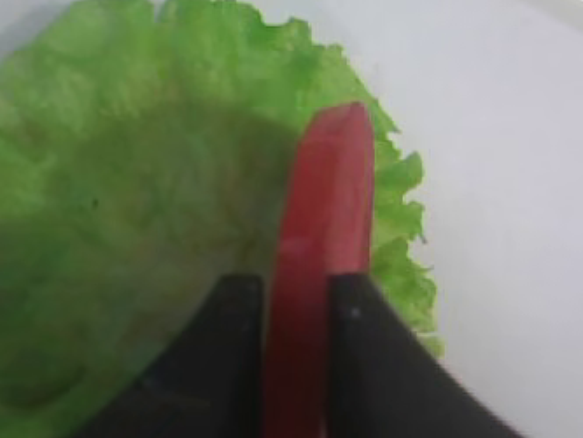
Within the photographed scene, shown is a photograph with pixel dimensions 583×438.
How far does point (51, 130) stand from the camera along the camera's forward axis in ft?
0.582

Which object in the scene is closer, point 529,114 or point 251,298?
point 251,298

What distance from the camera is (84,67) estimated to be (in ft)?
0.584

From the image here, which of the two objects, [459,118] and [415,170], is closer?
[415,170]

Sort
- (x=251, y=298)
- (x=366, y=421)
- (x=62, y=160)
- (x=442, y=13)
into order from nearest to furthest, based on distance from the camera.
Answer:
(x=366, y=421)
(x=251, y=298)
(x=62, y=160)
(x=442, y=13)

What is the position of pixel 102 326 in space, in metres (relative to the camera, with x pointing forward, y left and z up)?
(0.182, 0.040, -0.022)

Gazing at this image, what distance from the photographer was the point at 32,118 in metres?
0.176

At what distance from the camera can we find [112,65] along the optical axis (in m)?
0.180

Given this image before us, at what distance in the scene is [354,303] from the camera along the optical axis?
10.8 centimetres

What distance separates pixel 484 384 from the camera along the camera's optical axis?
0.228 meters

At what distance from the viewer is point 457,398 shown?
0.282 feet

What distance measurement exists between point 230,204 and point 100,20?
48mm

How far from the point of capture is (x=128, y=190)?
0.184 metres

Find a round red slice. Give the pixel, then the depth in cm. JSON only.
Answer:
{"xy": [310, 296], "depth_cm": 11.4}

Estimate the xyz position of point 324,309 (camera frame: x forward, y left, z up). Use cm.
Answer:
(11.5, -0.4, -1.2)

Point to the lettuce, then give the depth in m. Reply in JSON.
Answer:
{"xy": [112, 226], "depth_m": 0.184}

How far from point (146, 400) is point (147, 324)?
0.336 ft

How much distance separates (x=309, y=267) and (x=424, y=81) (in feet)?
0.375

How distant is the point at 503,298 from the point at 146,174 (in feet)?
0.332
